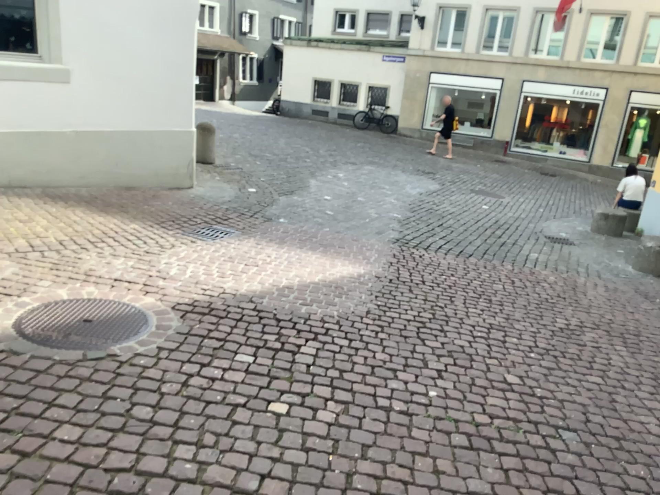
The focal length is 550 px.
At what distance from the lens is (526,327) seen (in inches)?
161

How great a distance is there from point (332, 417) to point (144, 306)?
156 cm

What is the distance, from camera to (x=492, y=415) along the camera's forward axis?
8.90 feet

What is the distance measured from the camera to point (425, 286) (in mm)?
4781

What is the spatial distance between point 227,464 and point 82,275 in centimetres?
232

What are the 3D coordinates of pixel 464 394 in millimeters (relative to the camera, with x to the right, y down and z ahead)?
(738, 776, 2891)

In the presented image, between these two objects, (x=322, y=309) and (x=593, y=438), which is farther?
(x=322, y=309)

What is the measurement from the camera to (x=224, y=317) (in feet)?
11.4

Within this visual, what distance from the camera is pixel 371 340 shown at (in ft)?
11.4

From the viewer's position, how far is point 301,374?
288 centimetres

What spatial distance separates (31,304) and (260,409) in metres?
1.71

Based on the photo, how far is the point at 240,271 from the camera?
14.4 feet

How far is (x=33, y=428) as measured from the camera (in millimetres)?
2137

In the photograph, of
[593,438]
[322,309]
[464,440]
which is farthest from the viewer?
[322,309]

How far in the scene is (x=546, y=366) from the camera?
3.43m

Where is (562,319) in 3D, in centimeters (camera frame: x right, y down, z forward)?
(193, 58, 443)

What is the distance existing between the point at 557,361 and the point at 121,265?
3.18 m

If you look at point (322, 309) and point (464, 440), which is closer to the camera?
point (464, 440)

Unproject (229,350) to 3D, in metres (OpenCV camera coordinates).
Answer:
(-0.53, 0.57, 3.03)

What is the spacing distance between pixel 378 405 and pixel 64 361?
1.56 meters

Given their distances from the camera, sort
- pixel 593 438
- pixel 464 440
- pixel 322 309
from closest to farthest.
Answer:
pixel 464 440
pixel 593 438
pixel 322 309

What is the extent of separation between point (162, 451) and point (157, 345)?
37.8 inches
